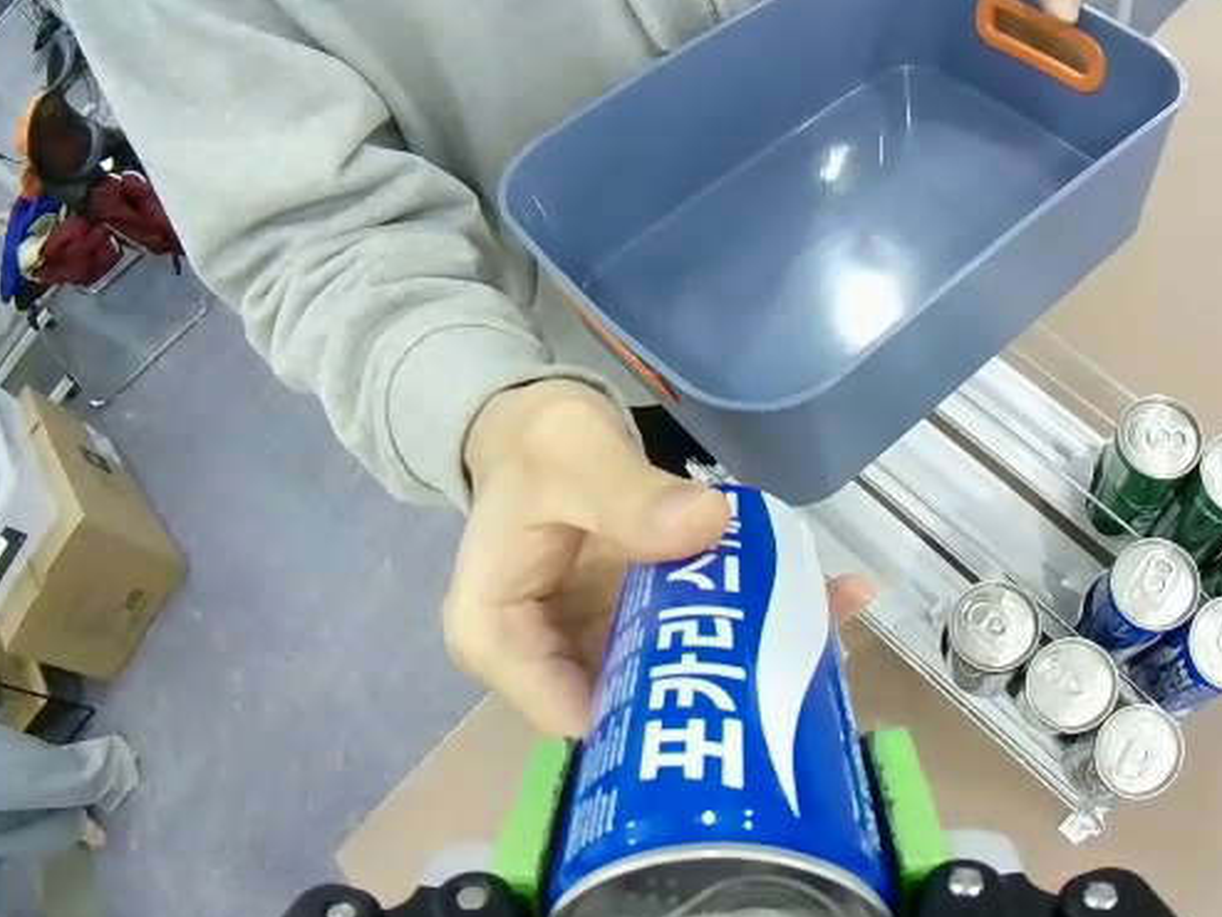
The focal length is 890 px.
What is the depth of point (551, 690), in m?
0.226
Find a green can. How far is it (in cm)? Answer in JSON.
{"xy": [1148, 457], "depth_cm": 46.9}
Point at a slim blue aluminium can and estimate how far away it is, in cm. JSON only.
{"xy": [725, 883], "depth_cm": 10.4}
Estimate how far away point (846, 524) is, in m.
0.635
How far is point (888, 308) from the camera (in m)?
0.427
